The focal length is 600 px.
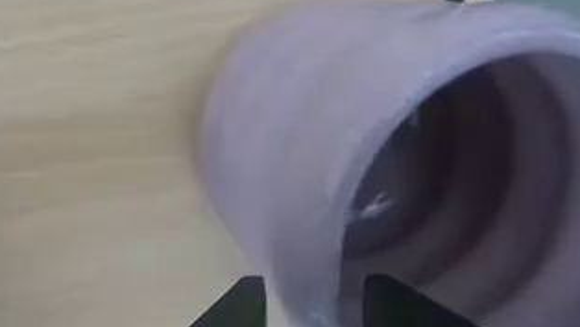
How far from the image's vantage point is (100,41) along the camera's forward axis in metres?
0.183

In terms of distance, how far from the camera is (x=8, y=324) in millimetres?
196

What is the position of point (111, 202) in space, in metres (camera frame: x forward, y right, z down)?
(0.196, -0.060, 0.013)

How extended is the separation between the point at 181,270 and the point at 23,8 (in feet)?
0.326

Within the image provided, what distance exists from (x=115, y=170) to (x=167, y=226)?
26mm

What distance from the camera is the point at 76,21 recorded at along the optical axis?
0.180 m

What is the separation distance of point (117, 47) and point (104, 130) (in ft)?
0.087

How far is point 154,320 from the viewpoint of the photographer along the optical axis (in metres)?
0.211

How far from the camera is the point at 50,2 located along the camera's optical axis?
0.177 metres

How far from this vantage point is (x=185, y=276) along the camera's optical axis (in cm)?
21.1

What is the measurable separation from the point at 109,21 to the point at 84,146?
4.0 centimetres

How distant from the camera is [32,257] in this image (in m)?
0.193

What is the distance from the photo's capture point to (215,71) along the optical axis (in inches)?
7.72

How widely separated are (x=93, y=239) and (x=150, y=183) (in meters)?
0.027

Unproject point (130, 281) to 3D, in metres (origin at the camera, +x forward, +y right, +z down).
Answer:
(0.205, -0.056, 0.041)

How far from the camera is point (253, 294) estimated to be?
95 mm

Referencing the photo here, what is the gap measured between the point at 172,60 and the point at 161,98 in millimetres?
13

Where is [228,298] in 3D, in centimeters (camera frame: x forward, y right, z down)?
(9.4, -1.0, 2.1)
